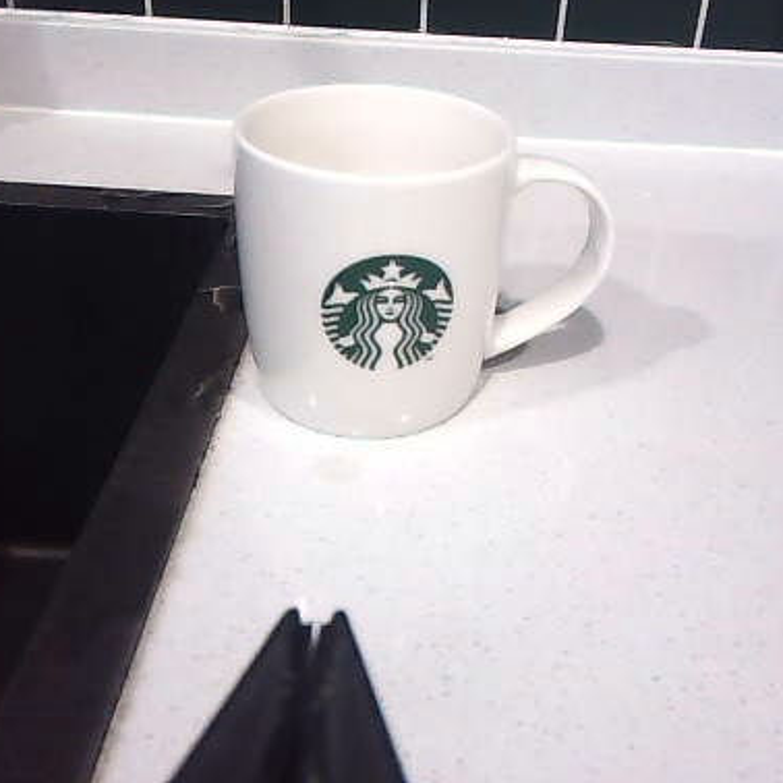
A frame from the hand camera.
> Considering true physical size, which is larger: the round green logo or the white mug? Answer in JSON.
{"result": "white mug"}
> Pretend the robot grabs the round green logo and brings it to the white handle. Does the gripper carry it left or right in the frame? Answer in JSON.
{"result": "right"}
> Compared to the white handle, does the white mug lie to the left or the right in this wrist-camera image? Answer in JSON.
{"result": "left"}
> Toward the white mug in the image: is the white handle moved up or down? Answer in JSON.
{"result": "up"}
